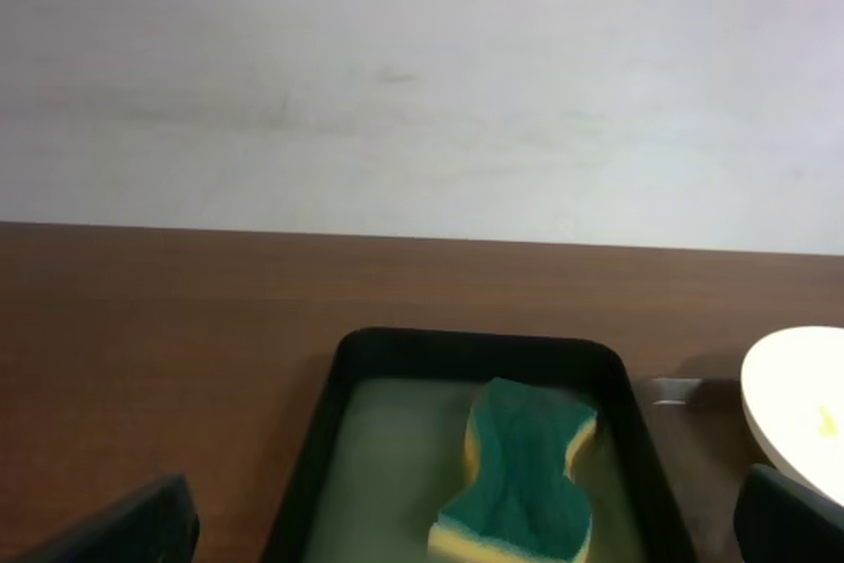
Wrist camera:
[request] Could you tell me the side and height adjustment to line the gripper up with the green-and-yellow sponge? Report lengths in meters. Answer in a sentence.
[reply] Move 0.020 metres right and 0.137 metres down.
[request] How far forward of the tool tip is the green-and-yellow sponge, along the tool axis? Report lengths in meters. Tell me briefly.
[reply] 0.117 metres ahead.
